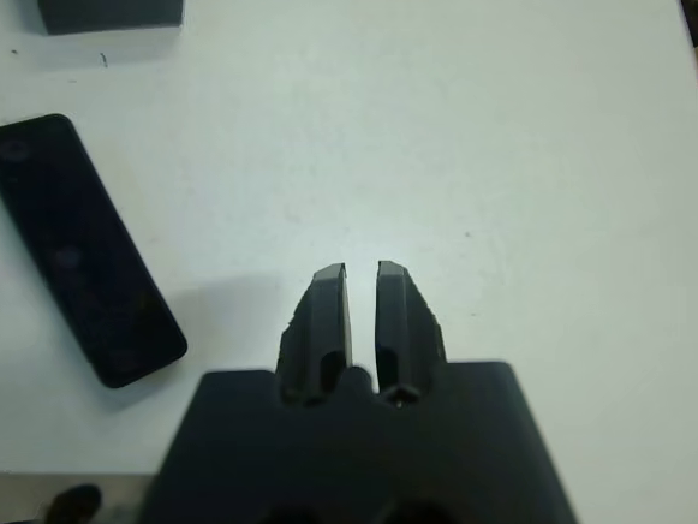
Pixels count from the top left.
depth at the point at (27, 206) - 12cm
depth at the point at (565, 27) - 29cm
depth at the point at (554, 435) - 23cm
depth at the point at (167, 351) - 13cm
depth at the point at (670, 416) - 30cm
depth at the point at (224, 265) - 15cm
